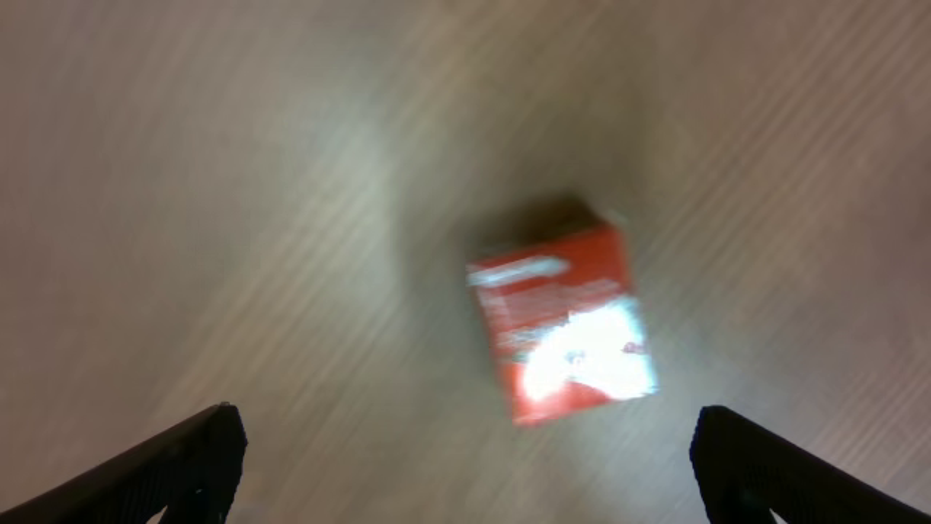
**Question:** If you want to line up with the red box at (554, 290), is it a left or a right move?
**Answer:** right

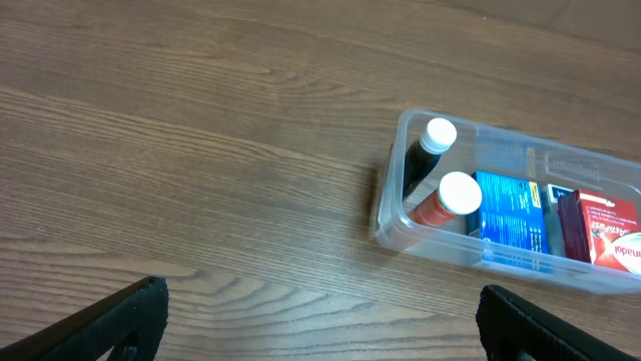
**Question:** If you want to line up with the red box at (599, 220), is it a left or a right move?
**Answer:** right

